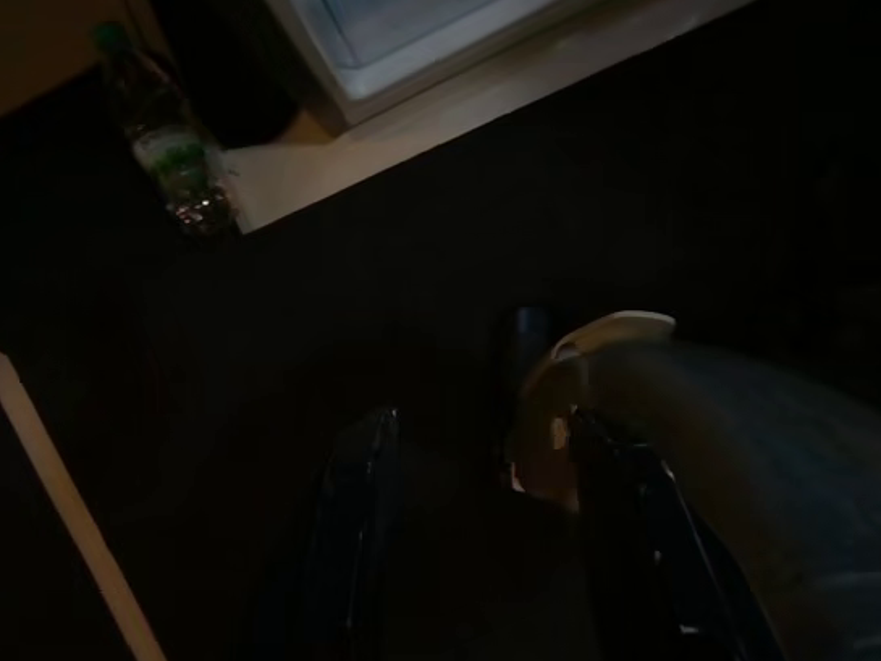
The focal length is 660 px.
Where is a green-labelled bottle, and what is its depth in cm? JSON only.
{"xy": [146, 101], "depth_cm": 64.7}
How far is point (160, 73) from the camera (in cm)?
65.9
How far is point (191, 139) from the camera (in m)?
0.652
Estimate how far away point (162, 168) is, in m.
0.645
